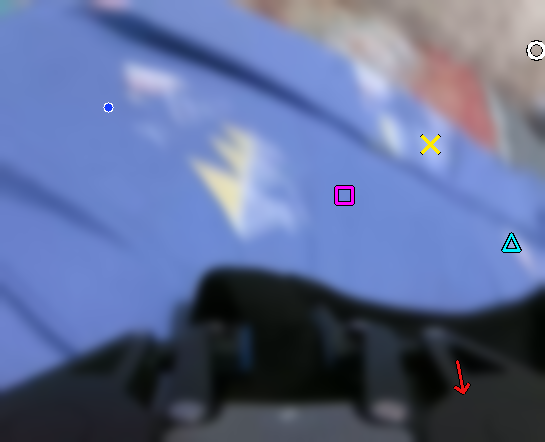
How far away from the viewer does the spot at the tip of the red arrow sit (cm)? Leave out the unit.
5.7
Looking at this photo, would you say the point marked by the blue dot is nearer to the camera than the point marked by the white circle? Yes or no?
yes
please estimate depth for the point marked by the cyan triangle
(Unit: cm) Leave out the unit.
46.0
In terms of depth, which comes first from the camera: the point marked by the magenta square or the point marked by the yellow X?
point marked by the magenta square
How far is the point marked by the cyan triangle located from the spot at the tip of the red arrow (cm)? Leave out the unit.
53.3
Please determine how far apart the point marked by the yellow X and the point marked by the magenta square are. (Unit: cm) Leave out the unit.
28.0
